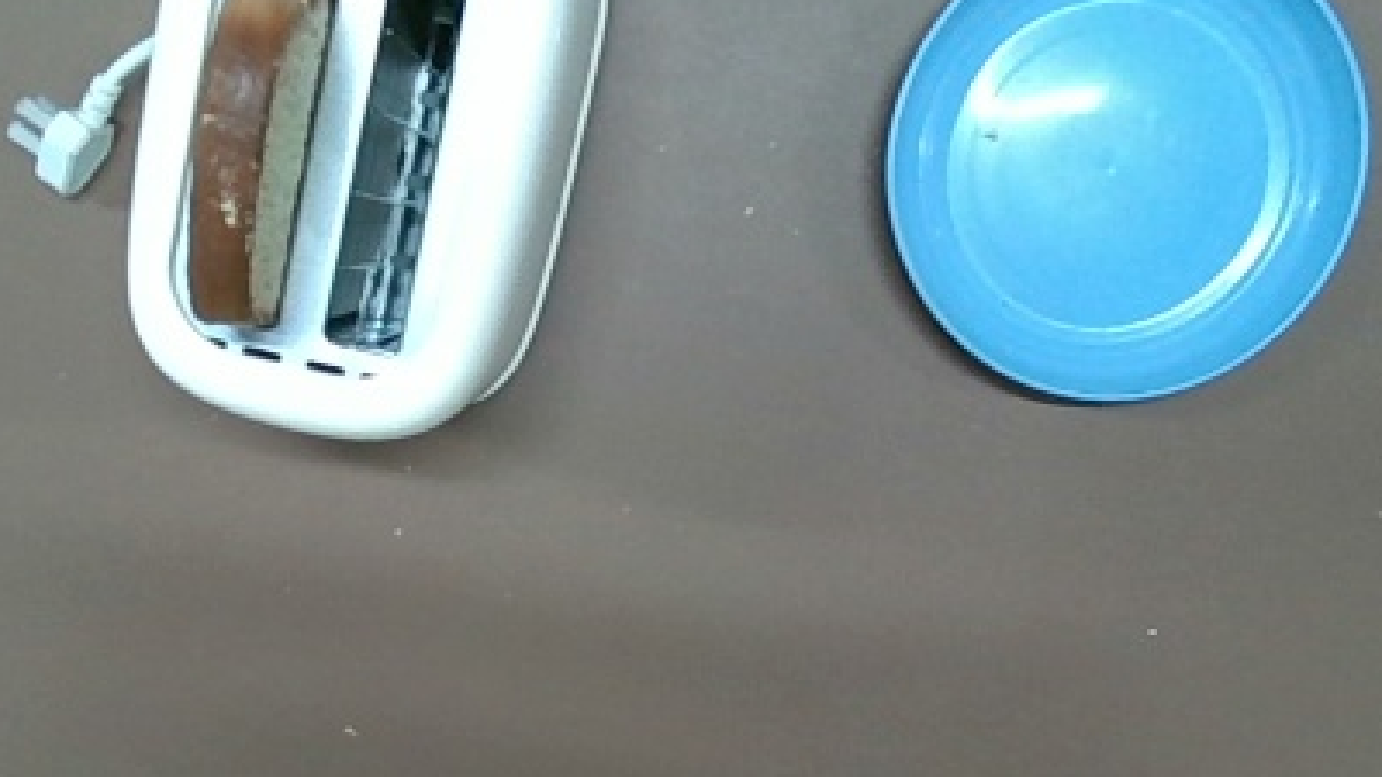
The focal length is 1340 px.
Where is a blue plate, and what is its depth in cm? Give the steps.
Pixel: (1124, 167)
Edge pixels: (889, 155), (1366, 155)
Size in pixels = 1366 - 889 = 477 px
True size ≈ 19.6 cm
Distance = focal length * true size / size in pixels = 1340 * 19.6 / 477 = 55.1 cm
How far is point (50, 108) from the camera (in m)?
0.573
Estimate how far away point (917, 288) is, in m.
0.585
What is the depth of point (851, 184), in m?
0.582
